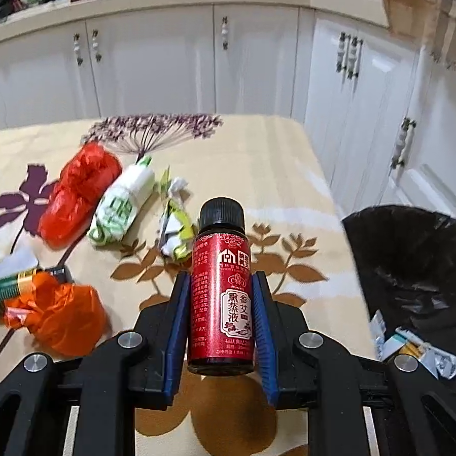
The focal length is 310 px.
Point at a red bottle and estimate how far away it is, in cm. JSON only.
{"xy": [222, 342], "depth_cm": 9.2}
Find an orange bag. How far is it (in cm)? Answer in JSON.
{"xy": [64, 317], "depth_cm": 13.4}
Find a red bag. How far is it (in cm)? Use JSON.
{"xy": [93, 171], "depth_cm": 22.9}
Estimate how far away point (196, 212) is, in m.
0.242
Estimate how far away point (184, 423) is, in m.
0.123
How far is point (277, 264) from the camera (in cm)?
19.9
